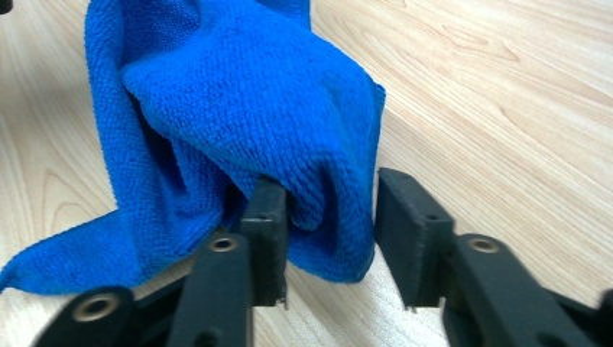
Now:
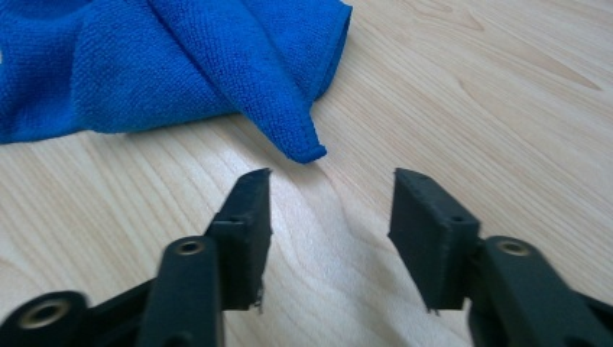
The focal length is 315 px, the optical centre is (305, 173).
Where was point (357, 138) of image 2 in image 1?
[411, 161]
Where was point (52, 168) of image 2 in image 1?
hidden
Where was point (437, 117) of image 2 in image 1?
[482, 142]
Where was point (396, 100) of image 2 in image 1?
[443, 127]
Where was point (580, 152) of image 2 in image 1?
out of view
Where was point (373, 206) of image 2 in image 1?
hidden
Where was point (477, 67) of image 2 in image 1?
[517, 95]
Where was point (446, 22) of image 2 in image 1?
[483, 54]
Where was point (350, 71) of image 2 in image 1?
[398, 101]
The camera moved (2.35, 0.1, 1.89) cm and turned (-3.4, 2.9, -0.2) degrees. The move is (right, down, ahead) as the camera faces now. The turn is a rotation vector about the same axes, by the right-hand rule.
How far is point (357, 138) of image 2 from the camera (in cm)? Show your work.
Match in image 1: (411, 161)
Lens distortion: small
Without the rotation = (411, 161) rotated by (3.4, -2.9, 0.2) degrees = (394, 143)
Shift in x = 394 − 357 = 37 px
Pixels from centre = 394 − 305 = 89 px
Depth = (focal length × move right − pixels from centre × move ahead) ÷ shift = (315 × 2.35 − 89 × 1.89) ÷ 37 = (740.25 − 168.21) ÷ 37 = 572.04 ÷ 37 = 15.5 cm
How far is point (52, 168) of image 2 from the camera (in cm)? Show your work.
Match in image 1: hidden, so can't triangulate
Estimated depth ≈ 15.3 cm
